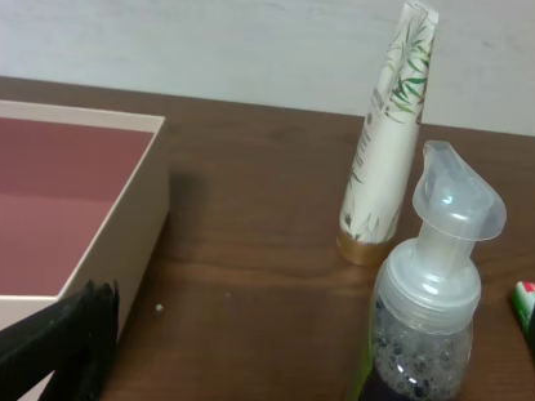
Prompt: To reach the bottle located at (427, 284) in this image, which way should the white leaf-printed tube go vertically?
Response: Down.

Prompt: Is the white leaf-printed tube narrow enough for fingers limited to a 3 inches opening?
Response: Yes.

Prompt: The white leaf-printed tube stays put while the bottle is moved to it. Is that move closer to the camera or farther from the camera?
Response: Farther.

